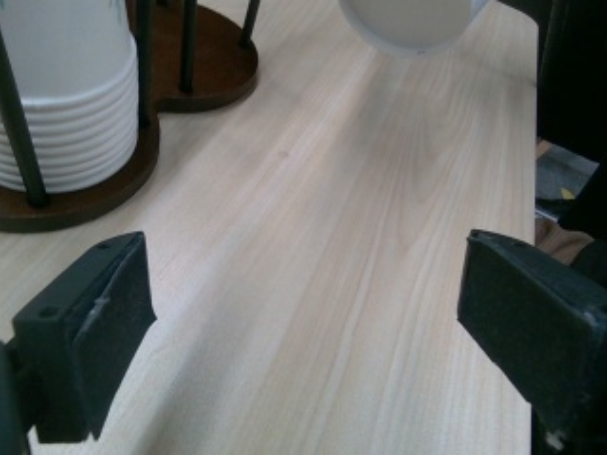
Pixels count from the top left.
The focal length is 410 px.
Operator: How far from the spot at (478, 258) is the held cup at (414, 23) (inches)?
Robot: roughly 6.2 inches
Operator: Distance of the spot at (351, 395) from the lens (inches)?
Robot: roughly 6.4 inches
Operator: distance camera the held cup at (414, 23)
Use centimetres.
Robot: roughly 20.1 centimetres
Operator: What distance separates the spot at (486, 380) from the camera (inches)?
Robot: roughly 7.3 inches
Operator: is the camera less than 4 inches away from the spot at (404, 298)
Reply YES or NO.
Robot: NO
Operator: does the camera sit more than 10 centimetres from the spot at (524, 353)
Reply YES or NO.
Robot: NO
